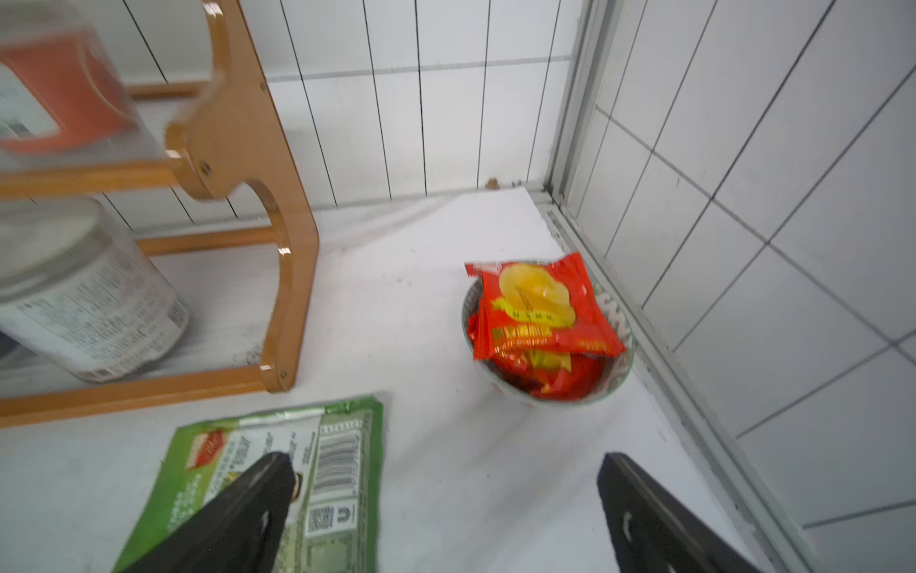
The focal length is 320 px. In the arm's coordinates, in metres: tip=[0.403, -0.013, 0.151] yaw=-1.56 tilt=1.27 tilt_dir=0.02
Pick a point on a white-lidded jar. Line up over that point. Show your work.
White-lidded jar: pixel (90, 307)
Where the gripper would land: (450, 554)
Offset right in the picture ≈ -0.232 m
Offset up in the picture ≈ 0.105 m
Picture right, in the arm's axes = (cos(yaw), sin(yaw)) = (cos(-1.56), sin(-1.56)) = (0.011, -1.000)
Picture up, in the arm's axes = (-sin(yaw), cos(yaw)) = (1.000, 0.011)
Move = offset right × picture right + offset up × picture up = -0.232 × (0.011, -1.000) + 0.105 × (1.000, 0.011) = (0.102, 0.233) m
Goal = tip + move = (0.403, -0.013) + (0.102, 0.233) = (0.505, 0.220) m
Length of the move = √(0.102² + 0.233²) = 0.254 m
Lined up before the move (within 0.02 m)? 0.254 ≥ 0.02, so no
